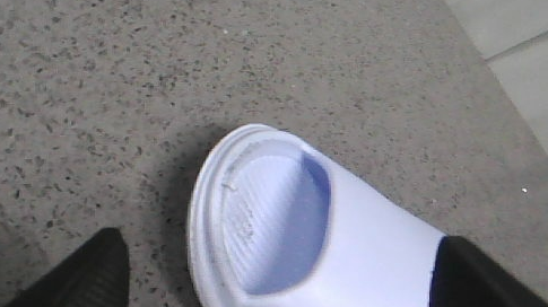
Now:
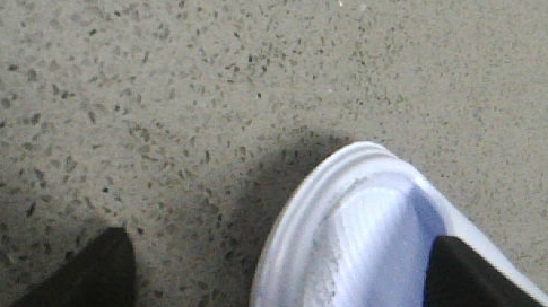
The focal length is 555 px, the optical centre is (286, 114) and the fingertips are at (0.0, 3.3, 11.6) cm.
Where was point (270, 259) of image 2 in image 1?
[194, 203]
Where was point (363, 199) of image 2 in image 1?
[262, 164]
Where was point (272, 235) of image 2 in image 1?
[193, 192]
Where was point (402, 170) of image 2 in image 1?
[288, 139]
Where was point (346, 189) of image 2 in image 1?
[243, 152]
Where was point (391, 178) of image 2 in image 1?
[280, 146]
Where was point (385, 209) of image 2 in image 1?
[283, 172]
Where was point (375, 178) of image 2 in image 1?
[266, 145]
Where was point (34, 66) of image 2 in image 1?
[3, 96]
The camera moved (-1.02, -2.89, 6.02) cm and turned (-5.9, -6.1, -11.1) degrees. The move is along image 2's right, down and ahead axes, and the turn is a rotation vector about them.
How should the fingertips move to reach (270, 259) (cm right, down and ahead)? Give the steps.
Match in image 1: (194, 203)
Lens distortion: small
Corrected for the turn = (194, 203) rotated by (5.9, 6.1, 11.1) degrees = (245, 131)
Shift in y = 131 - 259 = -128 px
Pixels from centre = 131 - 114 = 17 px
Depth = (focal length × move down - pixels from centre × move ahead) / shift = (555 × (-2.89) - 17 × 6.02) / (-128) = (-1603.95 - 102.34) / (-128) = -1706.29 / (-128) = 13.3 cm
Right of the camera = (x - centre x) × depth / focal length = (270 - 286) × 13.3 / 555 = -0.4 cm
Down from the camera = (y - centre y) × depth / focal length = (259 - 114) × 13.3 / 555 = 3.5 cm
Offset = (right, down, depth) - fingertips = (-0.4, 3.5, 13.3) - (0.0, 3.3, 11.6) = (-0.4, 0.2, 1.7) cm
Would the fingertips close on that exact spot? no
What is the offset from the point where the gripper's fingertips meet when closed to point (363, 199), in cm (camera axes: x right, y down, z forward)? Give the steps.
Match in image 1: (262, 164)
Lens distortion: small
Corrected for the turn = (262, 164) rotated by (5.9, 6.1, 11.1) degrees = (317, 107)
Shift in y = 107 - 199 = -92 px
Pixels from centre = 107 - 114 = -7 px
Depth = (focal length × move down - pixels from centre × move ahead) / shift = (555 × (-2.89) - (-7) × 6.02) / (-92) = (-1603.95 - (-42.14)) / (-92) = -1561.81 / (-92) = 17.0 cm
Right of the camera = (x - centre x) × depth / focal length = (363 - 286) × 17.0 / 555 = 2.4 cm
Down from the camera = (y - centre y) × depth / focal length = (199 - 114) × 17.0 / 555 = 2.6 cm
Offset = (right, down, depth) - fingertips = (2.4, 2.6, 17.0) - (0.0, 3.3, 11.6) = (2.4, -0.7, 5.4) cm
Would the fingertips close on that exact spot? no
